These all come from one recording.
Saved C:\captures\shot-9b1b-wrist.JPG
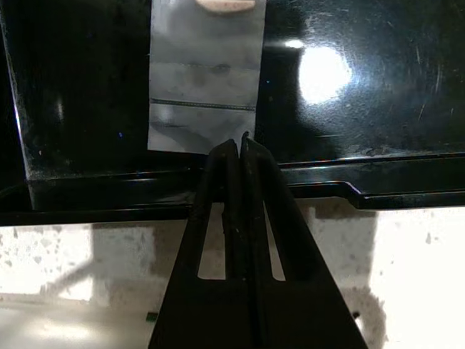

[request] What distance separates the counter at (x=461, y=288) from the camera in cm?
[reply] 16.4 centimeters
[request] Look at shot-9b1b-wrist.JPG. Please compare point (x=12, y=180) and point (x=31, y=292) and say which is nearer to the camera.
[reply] Point (x=12, y=180)
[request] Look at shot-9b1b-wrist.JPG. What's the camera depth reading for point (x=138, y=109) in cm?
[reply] 15.4 centimeters
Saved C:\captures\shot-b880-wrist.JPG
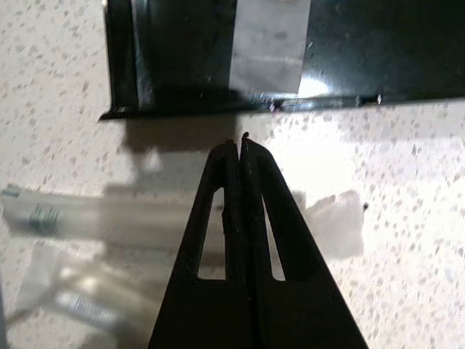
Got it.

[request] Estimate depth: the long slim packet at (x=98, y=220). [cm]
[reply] 23.9 centimeters
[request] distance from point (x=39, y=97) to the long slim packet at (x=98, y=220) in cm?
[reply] 8.8 centimeters
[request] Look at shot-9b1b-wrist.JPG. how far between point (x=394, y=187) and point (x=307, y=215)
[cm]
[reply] 4.7 centimeters
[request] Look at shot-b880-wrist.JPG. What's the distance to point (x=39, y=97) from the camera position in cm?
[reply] 25.0 centimeters
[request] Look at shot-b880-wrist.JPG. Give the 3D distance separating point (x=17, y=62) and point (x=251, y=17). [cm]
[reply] 15.0 centimeters
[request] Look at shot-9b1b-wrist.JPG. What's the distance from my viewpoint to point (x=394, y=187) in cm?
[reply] 12.3 centimeters
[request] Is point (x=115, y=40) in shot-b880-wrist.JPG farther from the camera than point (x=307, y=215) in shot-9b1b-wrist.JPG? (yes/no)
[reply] Yes
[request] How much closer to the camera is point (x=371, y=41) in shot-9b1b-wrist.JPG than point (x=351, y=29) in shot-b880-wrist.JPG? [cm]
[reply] 8.3 centimeters
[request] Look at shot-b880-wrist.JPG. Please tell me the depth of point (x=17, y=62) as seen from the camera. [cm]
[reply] 24.8 centimeters
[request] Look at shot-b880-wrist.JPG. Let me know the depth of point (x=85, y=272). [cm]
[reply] 25.3 centimeters
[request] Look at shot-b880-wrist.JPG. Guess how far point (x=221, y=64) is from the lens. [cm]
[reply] 23.1 centimeters
